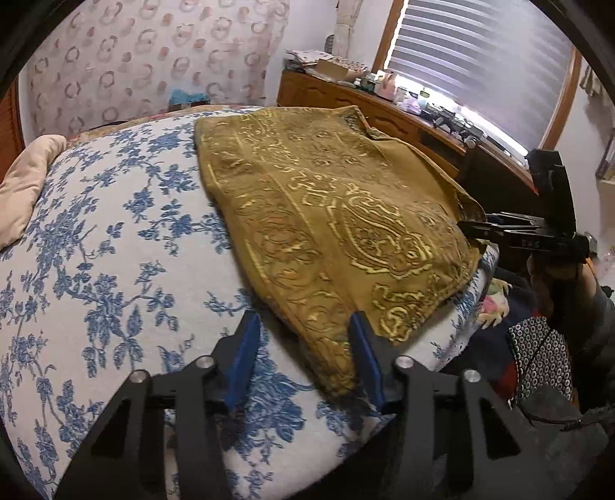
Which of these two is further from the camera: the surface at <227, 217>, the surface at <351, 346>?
the surface at <227, 217>
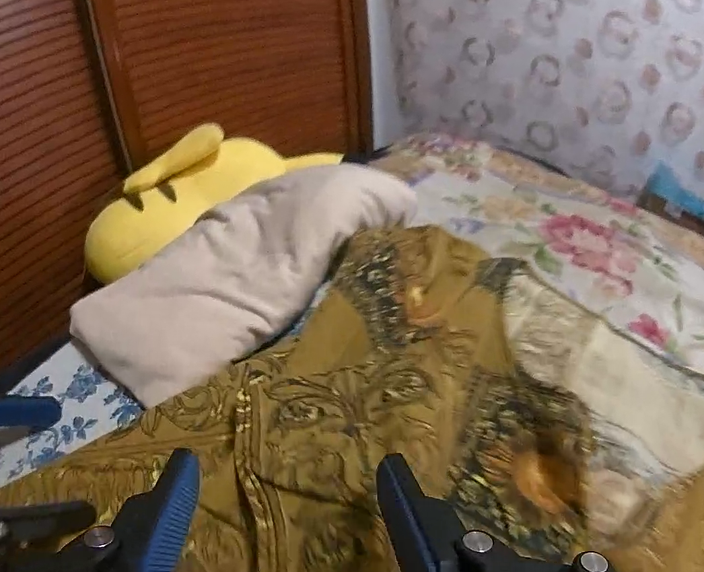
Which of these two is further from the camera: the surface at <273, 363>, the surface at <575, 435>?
the surface at <273, 363>
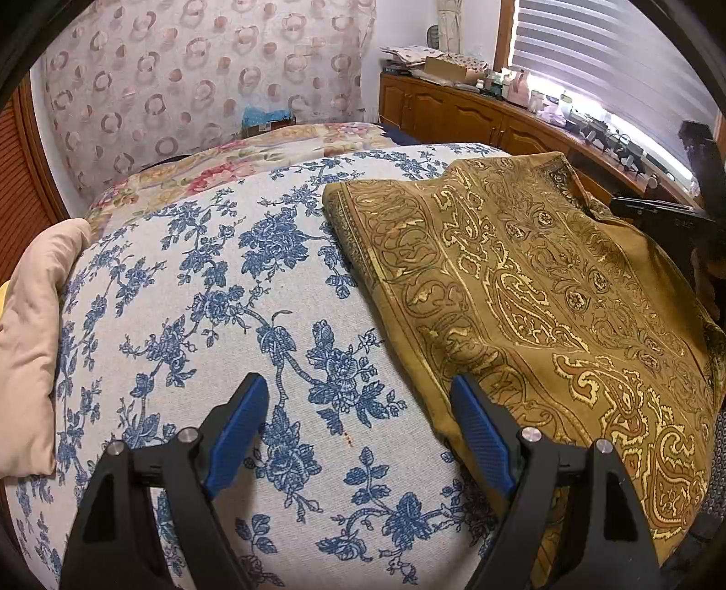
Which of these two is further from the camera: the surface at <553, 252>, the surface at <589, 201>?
the surface at <589, 201>
